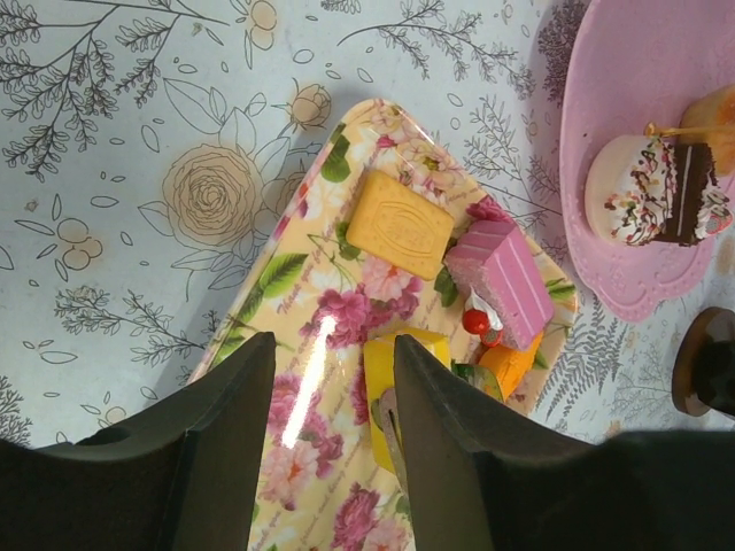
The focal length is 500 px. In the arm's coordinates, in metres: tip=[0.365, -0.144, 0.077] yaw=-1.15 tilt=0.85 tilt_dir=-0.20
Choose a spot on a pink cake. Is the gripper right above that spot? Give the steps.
Pink cake: pixel (490, 263)
Where the gripper would land: (247, 297)
Offset right in the picture ≈ 0.114 m
Offset up in the picture ≈ 0.008 m
Picture right, in the arm's axes = (cos(yaw), sin(yaw)) = (cos(-1.15), sin(-1.15)) = (0.408, -0.913)
Picture up, in the arm's axes = (-sin(yaw), cos(yaw)) = (0.913, 0.408)
Move = offset right × picture right + offset up × picture up = 0.114 × (0.408, -0.913) + 0.008 × (0.913, 0.408) = (0.054, -0.101) m
Target = tip + move = (0.365, -0.144) + (0.054, -0.101) = (0.419, -0.245) m
Distance to move = √(0.054² + (-0.101)²) = 0.115 m
Lined up (within 0.02 m)? 0.115 ≥ 0.02, so no
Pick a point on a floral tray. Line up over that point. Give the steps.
Floral tray: pixel (324, 295)
Where the gripper would land: (247, 297)
Offset right in the picture ≈ 0.037 m
Offset up in the picture ≈ -0.003 m
Picture right, in the arm's axes = (cos(yaw), sin(yaw)) = (cos(-1.15), sin(-1.15)) = (0.408, -0.913)
Picture up, in the arm's axes = (-sin(yaw), cos(yaw)) = (0.913, 0.408)
Move = offset right × picture right + offset up × picture up = 0.037 × (0.408, -0.913) + (-0.003) × (0.913, 0.408) = (0.012, -0.035) m
Target = tip + move = (0.365, -0.144) + (0.012, -0.035) = (0.377, -0.179) m
Distance to move = √(0.012² + (-0.035)²) = 0.037 m
Lined up to begin with (within 0.02 m)? 0.037 ≥ 0.02, so no
